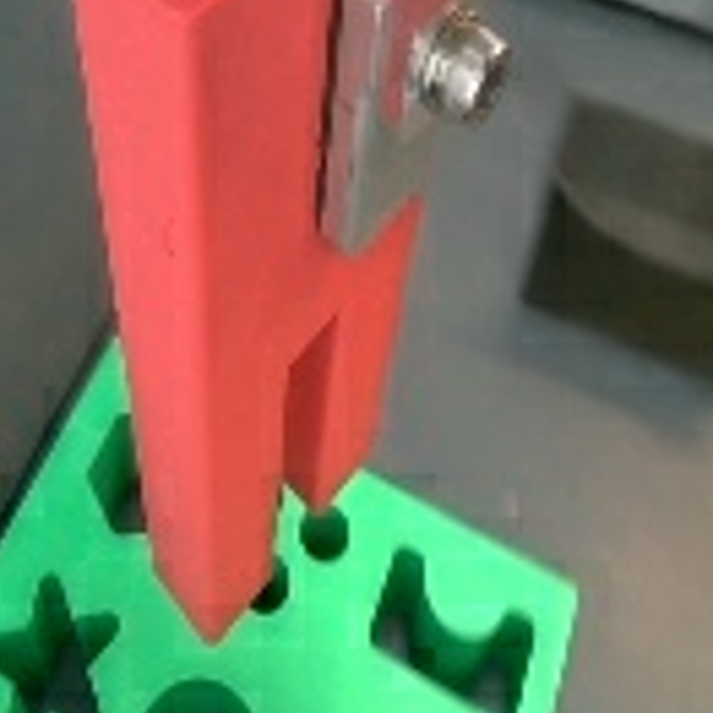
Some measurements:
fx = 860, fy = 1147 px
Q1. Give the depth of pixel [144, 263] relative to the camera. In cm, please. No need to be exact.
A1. 14

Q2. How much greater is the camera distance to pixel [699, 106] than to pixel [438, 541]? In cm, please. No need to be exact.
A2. 21

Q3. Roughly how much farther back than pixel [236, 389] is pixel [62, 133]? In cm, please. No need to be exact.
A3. 29

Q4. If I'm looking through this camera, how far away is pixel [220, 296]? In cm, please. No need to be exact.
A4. 14

